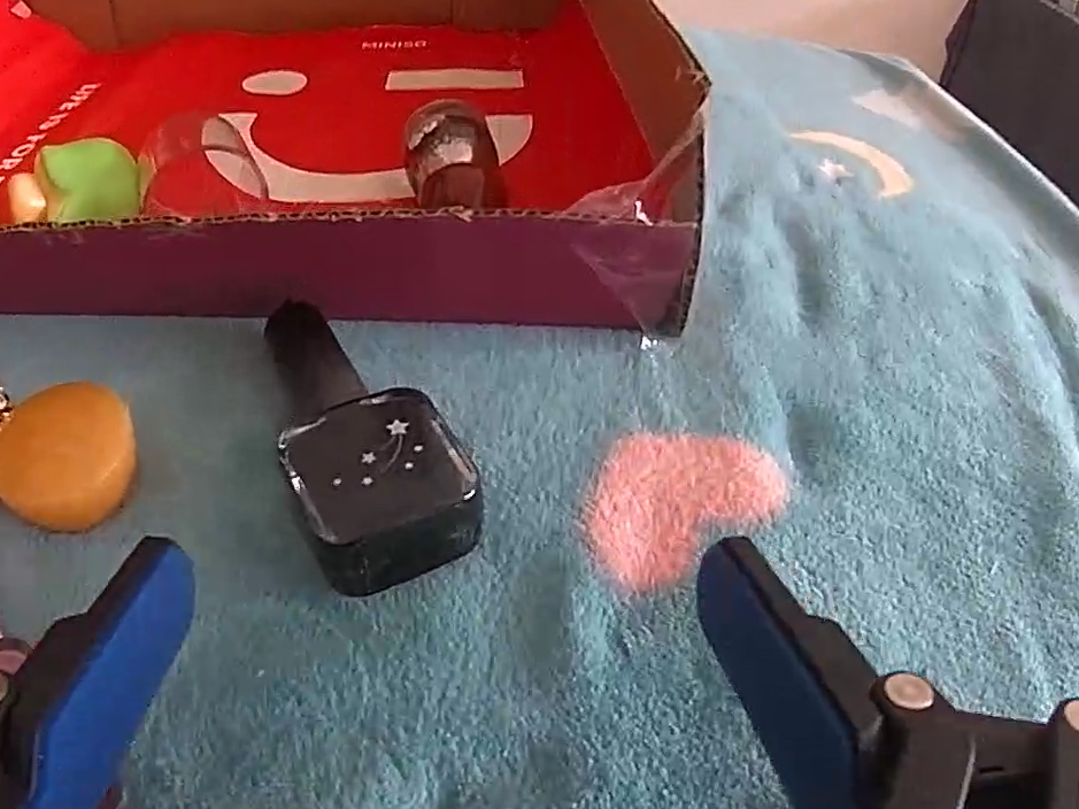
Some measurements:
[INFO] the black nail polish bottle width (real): 0.033m
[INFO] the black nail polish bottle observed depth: 0.130m
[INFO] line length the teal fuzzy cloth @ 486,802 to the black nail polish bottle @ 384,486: 0.061m
